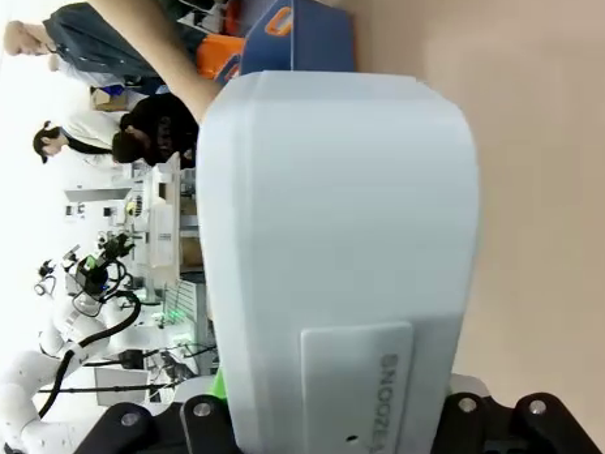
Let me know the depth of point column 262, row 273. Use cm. around 7.5 cm
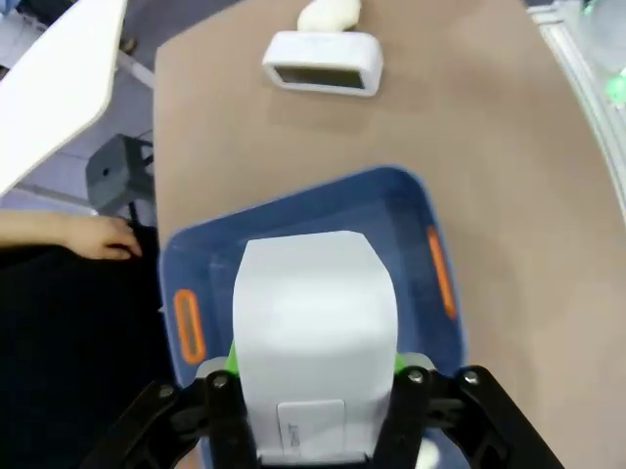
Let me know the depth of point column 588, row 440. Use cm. around 26.9 cm
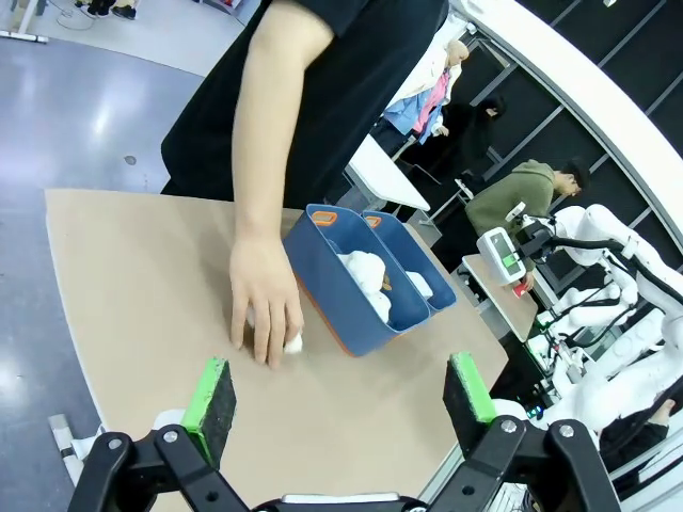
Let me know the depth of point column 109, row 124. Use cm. around 182.4 cm
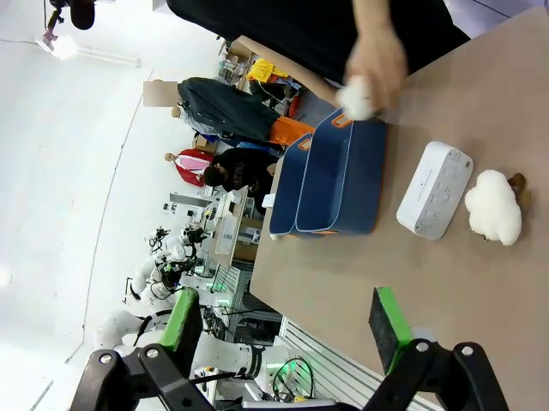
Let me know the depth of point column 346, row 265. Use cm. around 66.4 cm
